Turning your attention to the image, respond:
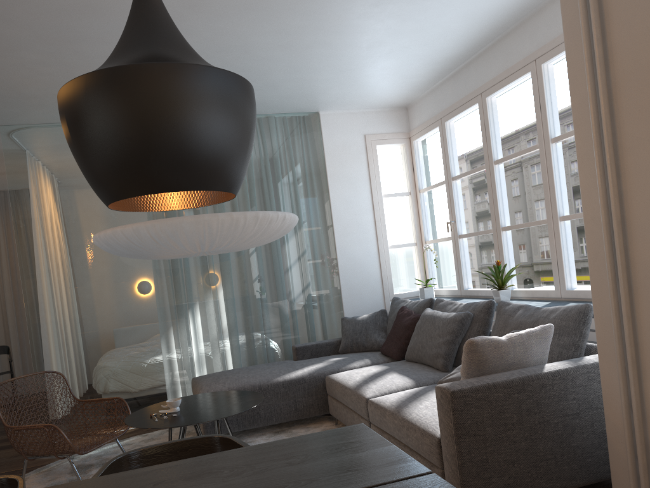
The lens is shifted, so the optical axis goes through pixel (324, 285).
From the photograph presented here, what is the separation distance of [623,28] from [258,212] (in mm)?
2237

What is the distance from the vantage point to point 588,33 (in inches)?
83.3

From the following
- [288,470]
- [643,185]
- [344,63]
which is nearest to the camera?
[288,470]

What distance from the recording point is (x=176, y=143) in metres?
1.06

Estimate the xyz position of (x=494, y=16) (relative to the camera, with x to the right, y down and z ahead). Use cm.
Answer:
(115, -183, 381)

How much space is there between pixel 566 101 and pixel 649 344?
2651cm

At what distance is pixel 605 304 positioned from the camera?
2238 millimetres

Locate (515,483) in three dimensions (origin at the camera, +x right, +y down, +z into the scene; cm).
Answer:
(84, 87, 247)

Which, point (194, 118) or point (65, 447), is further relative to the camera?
point (65, 447)

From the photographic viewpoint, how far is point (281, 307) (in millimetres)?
5476

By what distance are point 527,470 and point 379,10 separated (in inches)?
110

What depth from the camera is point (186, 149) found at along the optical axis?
1072mm

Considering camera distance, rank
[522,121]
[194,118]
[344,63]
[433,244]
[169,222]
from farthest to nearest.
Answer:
[433,244], [522,121], [344,63], [169,222], [194,118]

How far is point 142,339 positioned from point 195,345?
1.56ft

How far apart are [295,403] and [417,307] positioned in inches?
51.3

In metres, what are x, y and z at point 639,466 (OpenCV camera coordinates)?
(1.19, 0.68, 2.12)

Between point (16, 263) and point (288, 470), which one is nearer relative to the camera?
point (288, 470)

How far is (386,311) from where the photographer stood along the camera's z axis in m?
5.21

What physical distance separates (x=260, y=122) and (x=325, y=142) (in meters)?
0.67

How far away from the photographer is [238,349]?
5365 mm

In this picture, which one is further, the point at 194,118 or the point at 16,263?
the point at 16,263

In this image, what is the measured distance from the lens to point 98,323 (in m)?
5.03

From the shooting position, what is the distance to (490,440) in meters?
2.43
